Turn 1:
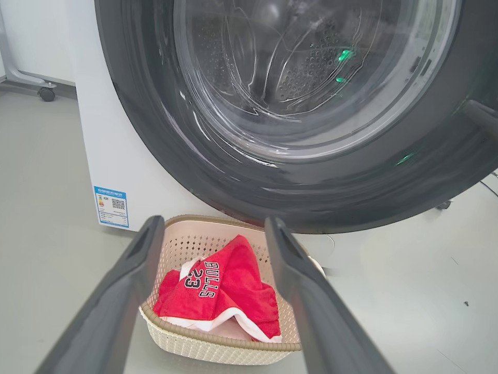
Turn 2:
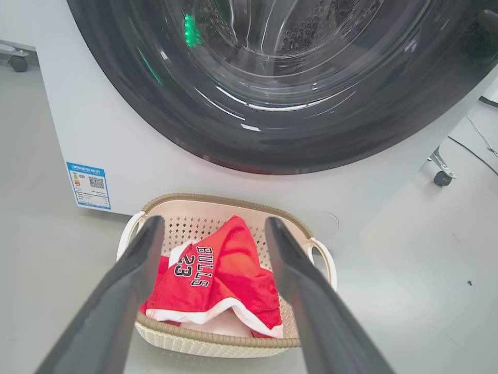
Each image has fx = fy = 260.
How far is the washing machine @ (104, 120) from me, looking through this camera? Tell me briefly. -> 310 mm or so.
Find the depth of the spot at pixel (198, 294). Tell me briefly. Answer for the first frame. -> I'd estimate 389 mm.
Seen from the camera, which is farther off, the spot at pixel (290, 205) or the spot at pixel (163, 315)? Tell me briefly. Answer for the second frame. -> It's the spot at pixel (290, 205).
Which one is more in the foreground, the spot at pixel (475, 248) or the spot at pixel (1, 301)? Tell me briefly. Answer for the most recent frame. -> The spot at pixel (1, 301).
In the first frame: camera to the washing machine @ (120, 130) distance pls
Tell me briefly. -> Its depth is about 359 mm.
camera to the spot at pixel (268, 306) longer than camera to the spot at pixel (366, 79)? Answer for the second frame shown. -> Yes
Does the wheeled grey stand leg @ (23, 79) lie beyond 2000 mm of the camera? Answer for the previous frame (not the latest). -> No
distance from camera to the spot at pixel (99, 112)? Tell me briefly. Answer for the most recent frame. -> Somewhere near 303 mm.
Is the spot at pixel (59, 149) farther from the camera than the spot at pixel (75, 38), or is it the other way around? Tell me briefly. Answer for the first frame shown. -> The more distant is the spot at pixel (59, 149).
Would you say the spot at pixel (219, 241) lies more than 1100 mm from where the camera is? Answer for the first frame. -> No
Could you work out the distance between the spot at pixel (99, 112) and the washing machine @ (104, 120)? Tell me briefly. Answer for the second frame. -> It comes to 12 mm.
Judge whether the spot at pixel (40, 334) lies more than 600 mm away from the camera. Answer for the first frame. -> No
